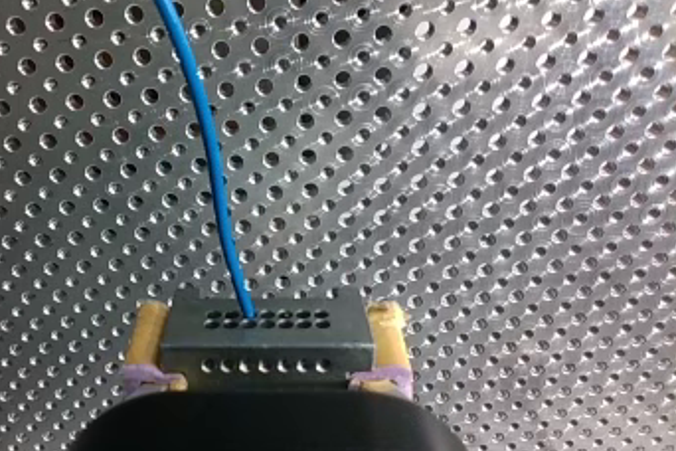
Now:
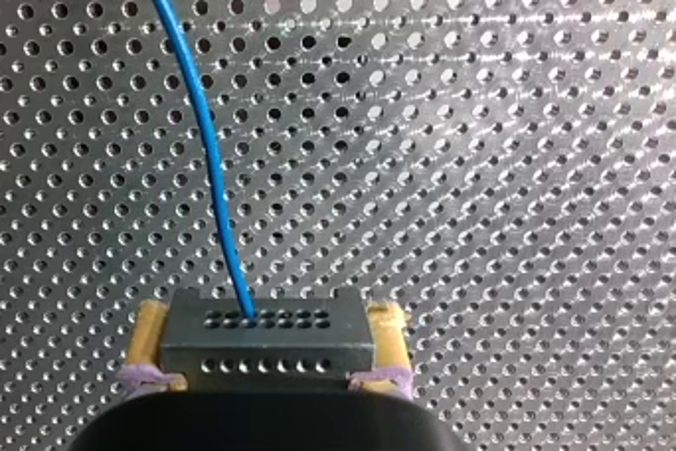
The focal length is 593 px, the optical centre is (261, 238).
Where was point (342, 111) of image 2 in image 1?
out of view
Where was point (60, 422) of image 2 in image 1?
[98, 360]
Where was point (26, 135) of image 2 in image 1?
[24, 5]
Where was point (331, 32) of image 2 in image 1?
out of view
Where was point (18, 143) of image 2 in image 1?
[15, 16]
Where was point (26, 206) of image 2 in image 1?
[33, 100]
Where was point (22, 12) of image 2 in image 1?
out of view
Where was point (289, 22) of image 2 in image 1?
out of view
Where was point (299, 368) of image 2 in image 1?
moved
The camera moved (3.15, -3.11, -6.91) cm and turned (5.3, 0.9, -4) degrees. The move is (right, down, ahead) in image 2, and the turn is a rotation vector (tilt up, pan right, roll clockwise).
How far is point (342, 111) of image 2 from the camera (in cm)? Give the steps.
In image 1: out of view, so can't triangulate
Depth ≈ 35.9 cm
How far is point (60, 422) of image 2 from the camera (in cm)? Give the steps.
In image 1: (98, 360)
Lens distortion: small
Corrected for the turn = (98, 360) rotated by (-5.3, -0.9, 4) degrees = (74, 407)
Shift in y = 407 - 422 = -15 px
Pixels from centre = 407 - 238 = 169 px
Depth = (focal length · move down - pixels from centre · move ahead) / shift = (593 · (-3.11) - 169 · (-6.91)) / (-15) = (-1844.23 - (-1167.79)) / (-15) = -676.44 / (-15) = 45.1 cm
